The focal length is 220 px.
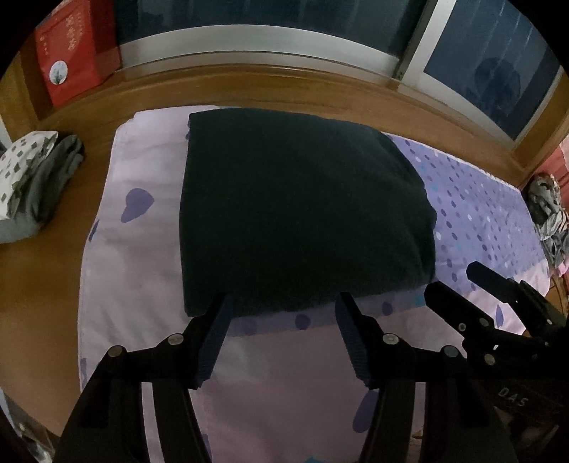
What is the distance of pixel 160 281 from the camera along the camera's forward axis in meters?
0.163

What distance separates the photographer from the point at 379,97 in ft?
1.086

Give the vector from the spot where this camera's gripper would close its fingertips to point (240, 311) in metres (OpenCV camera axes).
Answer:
(-0.031, 0.016, 0.021)

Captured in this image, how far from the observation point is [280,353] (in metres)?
0.156

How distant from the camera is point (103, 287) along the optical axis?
0.148 meters

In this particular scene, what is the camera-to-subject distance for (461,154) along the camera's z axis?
1.368 ft

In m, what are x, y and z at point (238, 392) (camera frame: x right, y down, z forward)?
(-0.035, 0.115, 0.136)

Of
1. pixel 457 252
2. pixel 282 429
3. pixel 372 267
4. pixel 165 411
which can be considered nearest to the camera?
pixel 165 411

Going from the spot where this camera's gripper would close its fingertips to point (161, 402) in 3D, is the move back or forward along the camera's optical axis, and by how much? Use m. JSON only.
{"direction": "back", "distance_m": 0.085}

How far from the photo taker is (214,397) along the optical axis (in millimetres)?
131

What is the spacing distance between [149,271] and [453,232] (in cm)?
39.4

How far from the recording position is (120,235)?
0.172 meters

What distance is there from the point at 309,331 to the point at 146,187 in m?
0.212

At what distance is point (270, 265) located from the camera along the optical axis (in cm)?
16.6

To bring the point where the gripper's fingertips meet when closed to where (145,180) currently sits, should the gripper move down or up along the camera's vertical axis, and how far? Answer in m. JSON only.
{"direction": "up", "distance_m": 0.101}

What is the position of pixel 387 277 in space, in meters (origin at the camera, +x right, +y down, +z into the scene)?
(0.095, 0.033, 0.183)

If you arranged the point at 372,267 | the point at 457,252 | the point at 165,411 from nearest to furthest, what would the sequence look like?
the point at 165,411
the point at 372,267
the point at 457,252

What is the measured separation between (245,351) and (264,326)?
1.00 inches

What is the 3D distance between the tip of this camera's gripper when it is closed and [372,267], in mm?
95

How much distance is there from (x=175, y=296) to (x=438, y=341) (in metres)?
0.272

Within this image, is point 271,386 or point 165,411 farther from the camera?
point 271,386

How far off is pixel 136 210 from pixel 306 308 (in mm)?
188

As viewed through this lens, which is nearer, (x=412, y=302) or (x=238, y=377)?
(x=238, y=377)

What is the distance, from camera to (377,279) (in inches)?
7.07

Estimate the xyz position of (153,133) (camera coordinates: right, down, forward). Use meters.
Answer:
(-0.164, -0.136, 0.217)

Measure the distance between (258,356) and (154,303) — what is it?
3.76 inches
